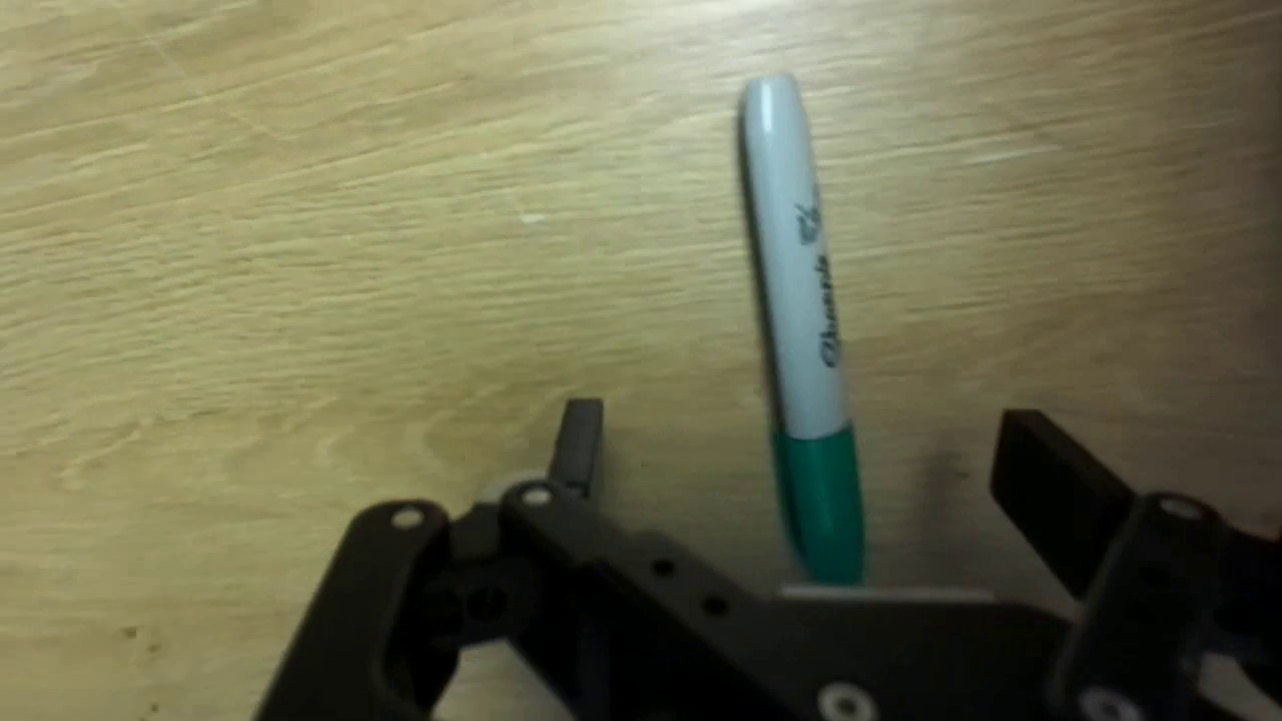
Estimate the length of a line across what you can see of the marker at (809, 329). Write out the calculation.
Physical size ≈ 1.7 cm
Edges: (769, 334), (837, 327)
Apparent size = √((837 - 769)² + (334 - 327)²) = 68 px
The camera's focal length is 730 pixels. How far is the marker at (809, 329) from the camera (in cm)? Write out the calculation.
Distance = focal length · physical size / apparent size = 730 · 1.7 / 68 = 18.2 cm
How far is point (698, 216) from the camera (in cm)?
19.8
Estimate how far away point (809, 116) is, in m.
0.19
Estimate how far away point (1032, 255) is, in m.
0.20
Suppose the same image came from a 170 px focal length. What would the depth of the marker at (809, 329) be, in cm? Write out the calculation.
Distance = focal length · physical size / apparent size = 170 · 1.7 / 68 = 4.2 cm
